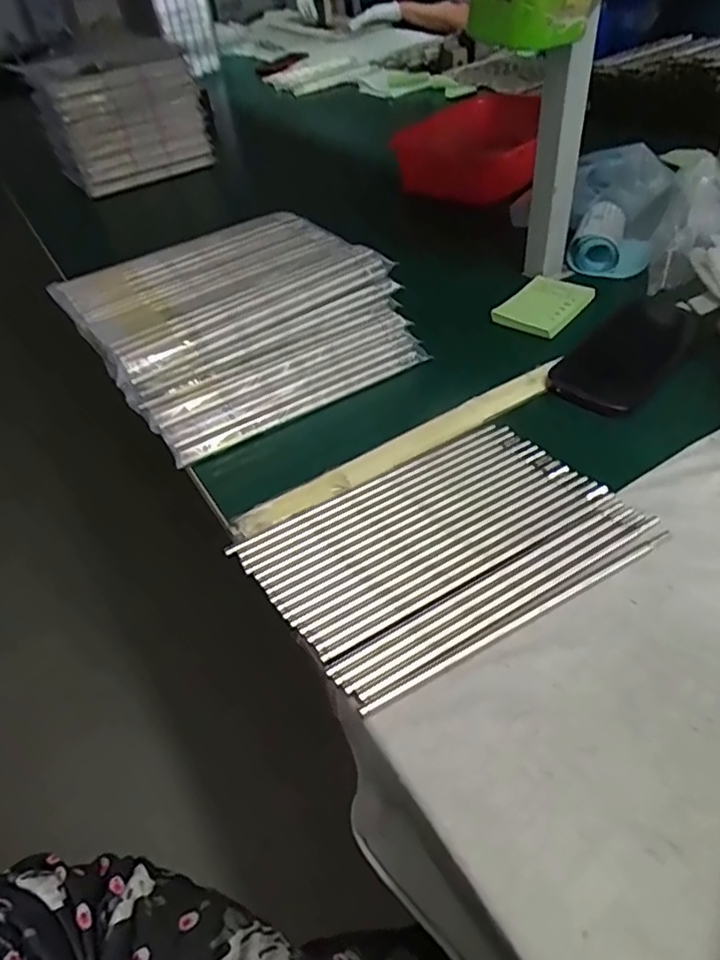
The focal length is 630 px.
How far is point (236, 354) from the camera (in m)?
0.537
